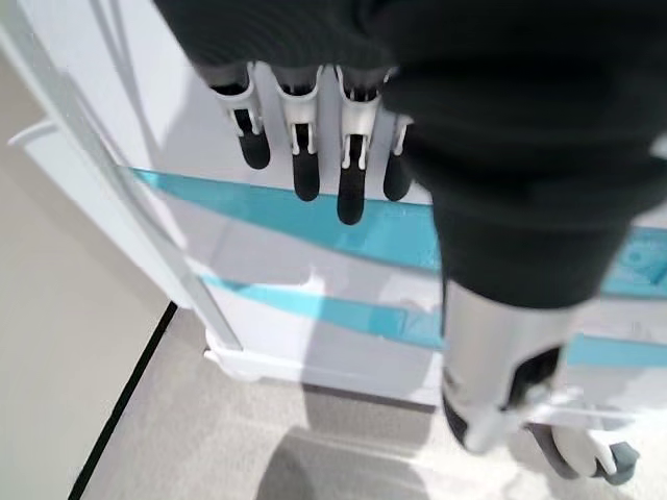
The spot at (265, 447) or the spot at (345, 278), which one's closer?
The spot at (345, 278).
distance camera the spot at (398, 245)
18.8 cm.
What's the 3D distance the spot at (427, 228) to the spot at (301, 294)?
11.3 cm.
How far would I have to move to get from the spot at (398, 245) to the spot at (344, 297) in a straight line?
6.9 cm.
What depth does the camera see the spot at (344, 297) at?
24.1 cm.
Looking at this photo, is the spot at (427, 228) or the spot at (217, 255) farther from where the picture was taken?
The spot at (217, 255).
